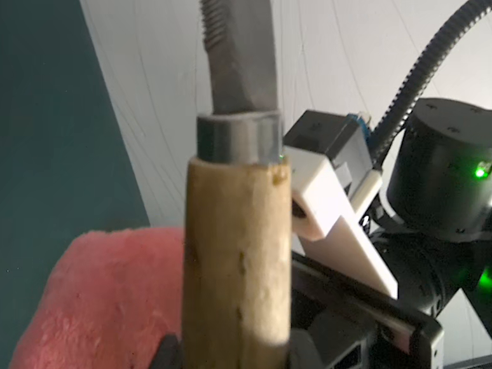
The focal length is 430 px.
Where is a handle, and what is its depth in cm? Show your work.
Pixel: (238, 362)
Endpoints: (182, 335), (288, 337)
Span in the image = sqrt((288 - 182)^2 + (337 - 335)^2) = 106 px
Physical span: about 1.7 cm
Depth = focal length * physical span / span in the image = 430 * 1.7 / 106 = 6.9 cm
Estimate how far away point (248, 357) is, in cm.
6.5
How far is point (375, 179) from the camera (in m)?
0.192
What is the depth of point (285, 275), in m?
0.068
